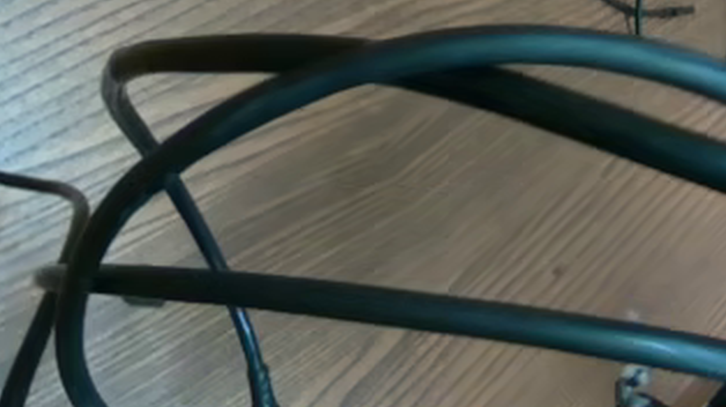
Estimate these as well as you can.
[request] What's the z-distance of the spot at (495,290) from the camera?
[reply] About 0.472 metres.
[request] What's the z-distance of the spot at (458,227) from the camera?
[reply] About 0.457 metres.
[request] What's the z-distance of the spot at (156,324) from the camera?
[reply] About 0.346 metres.
[request] What's the z-distance of the spot at (45,225) from the camera?
[reply] About 0.318 metres.
